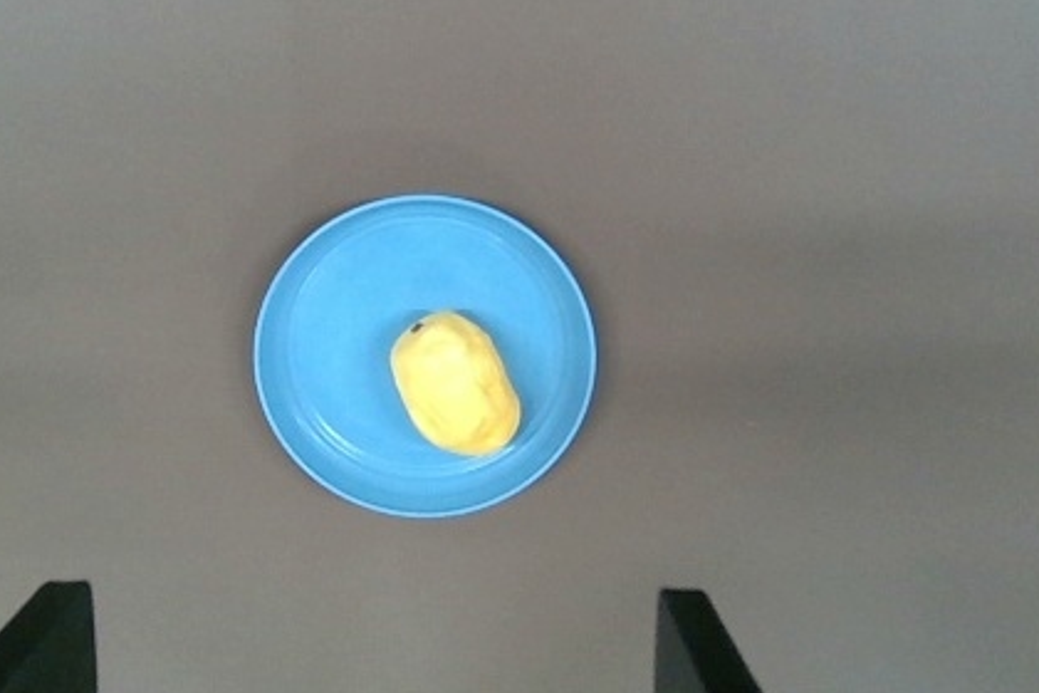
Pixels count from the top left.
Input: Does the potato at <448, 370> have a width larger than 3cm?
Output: Yes.
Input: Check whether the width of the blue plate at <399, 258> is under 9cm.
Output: No.
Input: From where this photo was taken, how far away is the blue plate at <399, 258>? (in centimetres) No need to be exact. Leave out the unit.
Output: 55
